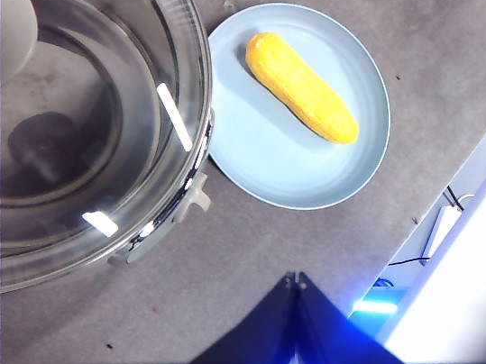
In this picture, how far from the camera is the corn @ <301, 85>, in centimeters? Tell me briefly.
The corn @ <301, 85> lies at roughly 38.5 centimeters from the camera.
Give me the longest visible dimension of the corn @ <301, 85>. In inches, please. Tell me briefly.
In real life, the corn @ <301, 85> is about 5.3 inches long.
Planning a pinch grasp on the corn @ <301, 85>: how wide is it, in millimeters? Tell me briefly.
The corn @ <301, 85> measures 43 millimeters across.
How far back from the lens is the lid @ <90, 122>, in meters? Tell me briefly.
In camera coordinates, the lid @ <90, 122> has a depth of 0.324 meters.
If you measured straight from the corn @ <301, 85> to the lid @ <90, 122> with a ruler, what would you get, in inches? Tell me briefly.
The segment joining the corn @ <301, 85> and the lid @ <90, 122> has a length of 7.2 inches.
